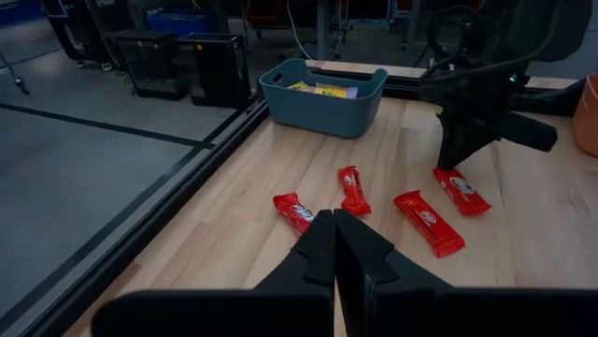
**Question:** How far is pixel (x=266, y=236) from where the picture was taken?
**Answer:** 0.35m

**Question:** Compute the depth of pixel (x=337, y=57) in camera coordinates.
**Answer:** 3.14m

**Question:** How much further from the camera does pixel (x=299, y=31) appear to be than pixel (x=147, y=40)?
**Answer:** 0.56m

**Question:** Determine the distance from pixel (x=234, y=94) to pixel (x=337, y=57).
**Answer:** 1.28m

**Question:** Compare the depth of pixel (x=77, y=48) and pixel (x=507, y=240). Which is farther?
**Answer:** pixel (x=77, y=48)

